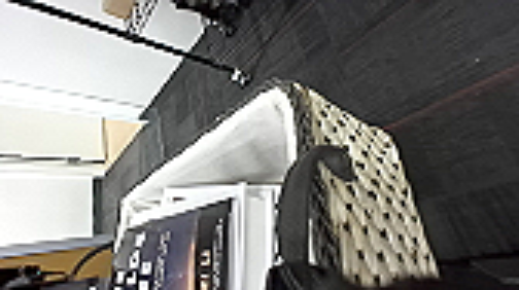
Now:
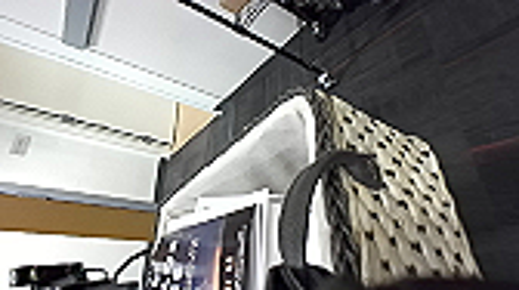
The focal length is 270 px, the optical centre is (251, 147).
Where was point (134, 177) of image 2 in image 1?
[66, 205]
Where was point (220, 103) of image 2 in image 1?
[143, 112]
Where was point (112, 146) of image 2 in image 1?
[34, 175]
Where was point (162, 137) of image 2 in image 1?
[91, 155]
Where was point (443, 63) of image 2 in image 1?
[340, 50]
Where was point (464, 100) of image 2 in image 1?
[362, 85]
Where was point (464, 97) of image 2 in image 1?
[362, 82]
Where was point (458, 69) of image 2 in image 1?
[353, 55]
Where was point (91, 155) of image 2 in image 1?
[5, 192]
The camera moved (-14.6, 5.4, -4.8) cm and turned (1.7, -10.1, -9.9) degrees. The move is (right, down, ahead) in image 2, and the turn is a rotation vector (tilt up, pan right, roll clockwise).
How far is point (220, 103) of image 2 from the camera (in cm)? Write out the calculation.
Match in image 1: (143, 112)
Lens distortion: small
Without the rotation = (143, 112) rotated by (-1.7, 10.1, 9.9) degrees = (202, 109)
Disparity in x = 202 - 220 = -18 px
Pixels from centre = 202 - 251 = -49 px
Depth = (focal length · move right - pixels from centre · move ahead) / disparity = (270 · (-14.6) - (-49) · (-4.8)) / (-18) = (-3942 - 235.2) / (-18) = -4177.2 / (-18) = 232.1 cm
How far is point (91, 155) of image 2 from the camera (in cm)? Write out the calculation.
Match in image 1: (5, 192)
Lens distortion: small
Without the rotation = (5, 192) rotated by (-1.7, 10.1, 9.9) degrees = (76, 160)
Disparity in x = 76 - 91 = -15 px
Pixels from centre = 76 - 251 = -175 px
Depth = (focal length · move right - pixels from centre · move ahead) / disparity = (270 · (-14.6) - (-175) · (-4.8)) / (-15) = (-3942 - 840) / (-15) = -4782 / (-15) = 318.8 cm
